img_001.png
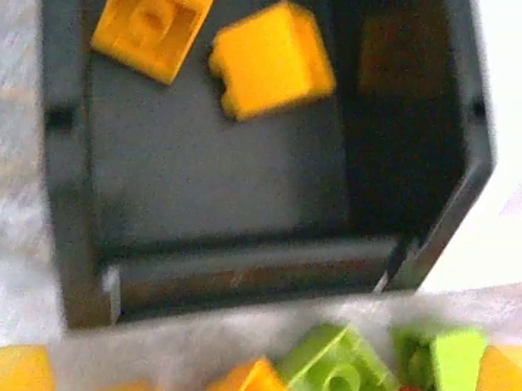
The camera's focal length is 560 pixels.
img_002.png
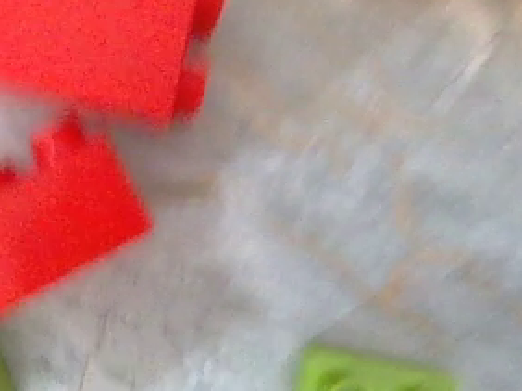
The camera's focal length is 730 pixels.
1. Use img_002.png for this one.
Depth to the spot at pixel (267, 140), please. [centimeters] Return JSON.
{"estimate_cm": 15.4}
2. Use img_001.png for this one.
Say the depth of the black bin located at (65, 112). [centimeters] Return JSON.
{"estimate_cm": 12.5}
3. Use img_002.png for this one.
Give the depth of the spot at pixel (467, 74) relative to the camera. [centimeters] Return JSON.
{"estimate_cm": 16.1}
